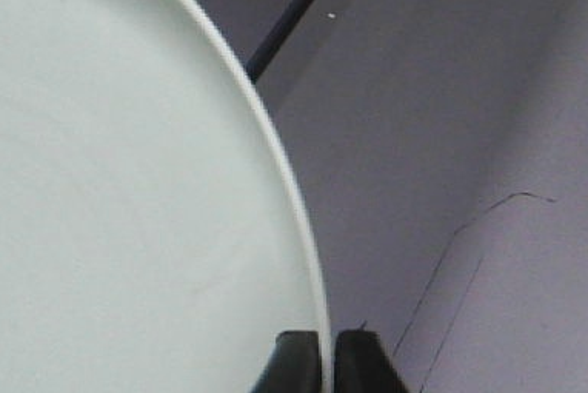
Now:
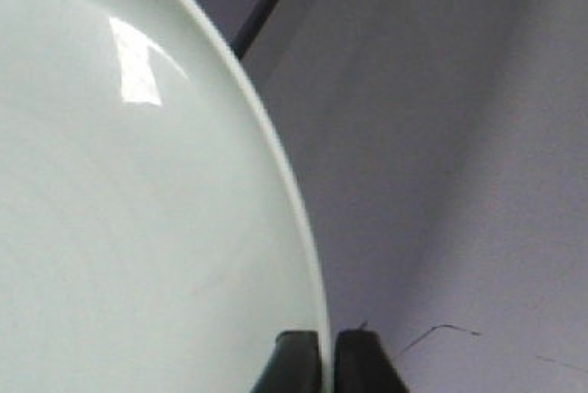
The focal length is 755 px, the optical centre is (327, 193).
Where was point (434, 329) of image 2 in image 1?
[514, 195]
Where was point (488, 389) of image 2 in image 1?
[562, 244]
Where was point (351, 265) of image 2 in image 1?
[438, 143]
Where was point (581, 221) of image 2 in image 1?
out of view
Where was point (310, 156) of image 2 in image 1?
[400, 53]
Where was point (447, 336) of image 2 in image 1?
[525, 202]
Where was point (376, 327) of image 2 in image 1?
[460, 192]
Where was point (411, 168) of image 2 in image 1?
[495, 66]
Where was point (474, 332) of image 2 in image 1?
[551, 199]
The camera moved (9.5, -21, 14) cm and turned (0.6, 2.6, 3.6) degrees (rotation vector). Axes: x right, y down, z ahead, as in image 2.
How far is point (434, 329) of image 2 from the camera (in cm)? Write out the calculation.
In image 1: (514, 195)
Lens distortion: small
With the camera's turn undone = (514, 195) rotated by (-0.6, -2.6, -3.6) degrees = (478, 192)
Shift in y = 192 - 329 = -137 px
Pixels from centre = 192 - 193 = -1 px
Depth = (focal length * move down - pixels from centre * move ahead) / shift = (755 * (-21) - (-1) * 14) / (-137) = (-15855 - (-14)) / (-137) = -15841 / (-137) = 115.6 cm
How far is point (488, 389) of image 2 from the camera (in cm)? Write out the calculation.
In image 1: (562, 244)
Lens distortion: small
With the camera's turn undone = (562, 244) rotated by (-0.6, -2.6, -3.6) degrees = (528, 238)
Shift in y = 238 - 389 = -151 px
Pixels from centre = 238 - 193 = 45 px
Depth = (focal length * move down - pixels from centre * move ahead) / shift = (755 * (-21) - 45 * 14) / (-151) = (-15855 - 630) / (-151) = -16485 / (-151) = 109.2 cm
